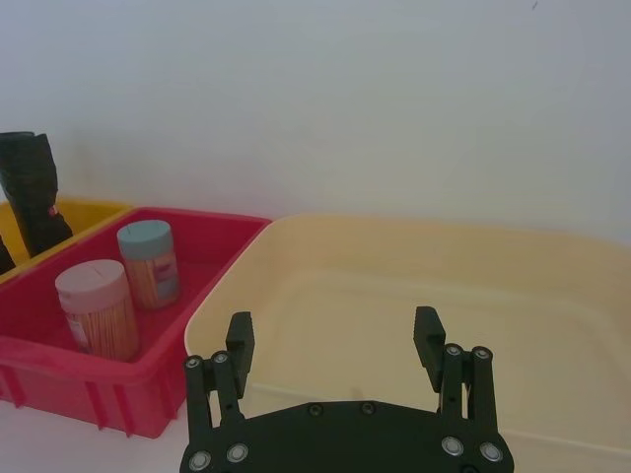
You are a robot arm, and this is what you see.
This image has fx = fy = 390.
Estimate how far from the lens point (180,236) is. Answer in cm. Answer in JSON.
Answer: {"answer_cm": 46.5}
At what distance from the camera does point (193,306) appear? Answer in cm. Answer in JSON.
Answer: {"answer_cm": 29.0}
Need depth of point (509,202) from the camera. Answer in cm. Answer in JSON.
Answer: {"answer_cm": 39.3}
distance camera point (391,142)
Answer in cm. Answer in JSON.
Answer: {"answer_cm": 39.5}
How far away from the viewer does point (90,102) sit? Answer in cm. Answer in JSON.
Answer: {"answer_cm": 45.3}
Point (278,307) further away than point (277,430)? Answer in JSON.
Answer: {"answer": true}
